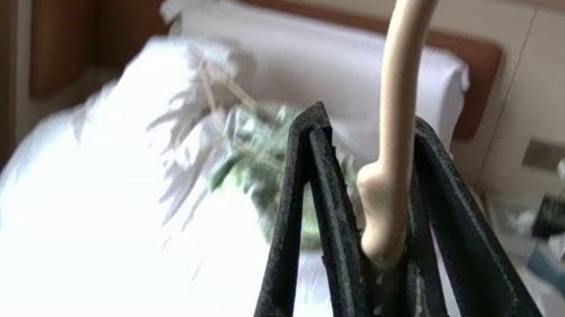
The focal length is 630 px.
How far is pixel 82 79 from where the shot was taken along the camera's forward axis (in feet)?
5.619

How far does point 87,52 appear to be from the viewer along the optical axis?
1710 mm

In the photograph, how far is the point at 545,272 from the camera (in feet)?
5.083

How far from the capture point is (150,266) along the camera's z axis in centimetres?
106.0

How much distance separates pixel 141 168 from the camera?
1066mm

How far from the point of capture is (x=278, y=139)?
109.3 centimetres

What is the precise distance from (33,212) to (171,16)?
0.576 meters

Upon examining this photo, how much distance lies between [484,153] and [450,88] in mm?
362

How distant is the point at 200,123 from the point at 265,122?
11.2cm

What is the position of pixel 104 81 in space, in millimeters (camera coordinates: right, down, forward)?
(-485, -211, 1764)

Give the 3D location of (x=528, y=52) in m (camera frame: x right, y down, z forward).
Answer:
(0.645, -0.278, 1.626)

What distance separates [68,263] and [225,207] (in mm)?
348

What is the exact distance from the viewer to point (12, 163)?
139.2cm

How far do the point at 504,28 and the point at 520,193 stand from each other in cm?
51.8

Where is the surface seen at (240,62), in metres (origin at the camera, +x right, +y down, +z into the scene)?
(-0.082, -0.191, 1.262)

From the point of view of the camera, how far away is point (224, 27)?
1504mm

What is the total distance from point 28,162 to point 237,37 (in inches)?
21.08

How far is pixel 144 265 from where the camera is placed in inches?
41.91
